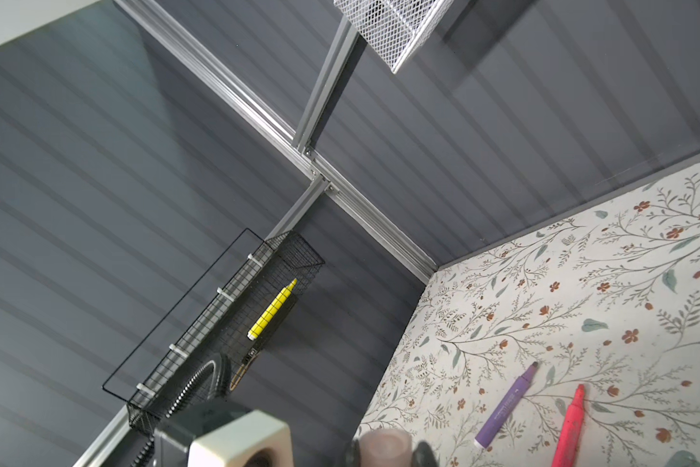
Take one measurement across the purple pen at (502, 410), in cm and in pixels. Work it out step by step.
Physical size ≈ 12.2 cm
Opposite edges: (478, 447), (536, 362)
Size in pixels = √((536 − 478)² + (447 − 362)²) = 103 px
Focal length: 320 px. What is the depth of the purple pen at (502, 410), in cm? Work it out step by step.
Distance from the camera = focal length × physical size / size in pixels = 320 × 12.2 / 103 = 37.9 cm
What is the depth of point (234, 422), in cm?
13.0
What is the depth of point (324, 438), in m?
0.703
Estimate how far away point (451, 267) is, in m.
0.799
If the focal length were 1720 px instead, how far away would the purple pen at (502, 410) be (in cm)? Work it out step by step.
Distance from the camera = focal length × physical size / size in pixels = 1720 × 12.2 / 103 = 203.7 cm
